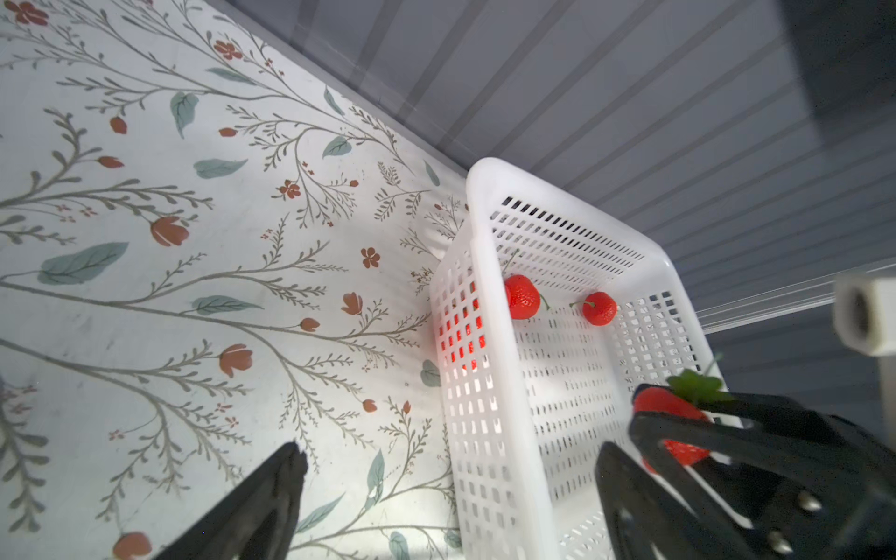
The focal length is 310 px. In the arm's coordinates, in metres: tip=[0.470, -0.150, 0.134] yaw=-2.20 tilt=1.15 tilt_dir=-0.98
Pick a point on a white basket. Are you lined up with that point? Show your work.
White basket: pixel (542, 378)
Where the gripper would land if lowered straight down: (320, 471)
Offset right in the picture ≈ 0.205 m
Offset up in the picture ≈ 0.081 m
Picture right, in the arm's axes = (cos(yaw), sin(yaw)) = (cos(-2.20), sin(-2.20)) = (-0.589, -0.808)
Picture up, in the arm's axes = (-sin(yaw), cos(yaw)) = (0.808, -0.589)
Move = offset right × picture right + offset up × picture up = 0.205 × (-0.589, -0.808) + 0.081 × (0.808, -0.589) = (-0.055, -0.213) m
New position = tip + move = (0.470, -0.150) + (-0.055, -0.213) = (0.415, -0.363) m
Distance to move = √((-0.055)² + (-0.213)²) = 0.220 m
Lined up (within 0.02 m)? 0.220 ≥ 0.02, so no
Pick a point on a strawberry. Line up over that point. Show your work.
Strawberry: pixel (598, 306)
Where the gripper would land if lowered straight down: (320, 471)
Offset right in the picture ≈ 0.292 m
Offset up in the picture ≈ 0.170 m
Picture right, in the arm's axes = (cos(yaw), sin(yaw)) = (cos(-2.20), sin(-2.20)) = (-0.589, -0.808)
Picture up, in the arm's axes = (-sin(yaw), cos(yaw)) = (0.808, -0.589)
Move = offset right × picture right + offset up × picture up = 0.292 × (-0.589, -0.808) + 0.170 × (0.808, -0.589) = (-0.035, -0.336) m
New position = tip + move = (0.470, -0.150) + (-0.035, -0.336) = (0.435, -0.486) m
Distance to move = √((-0.035)² + (-0.336)²) = 0.338 m
Lined up before moving (within 0.02 m)? 0.338 ≥ 0.02, so no
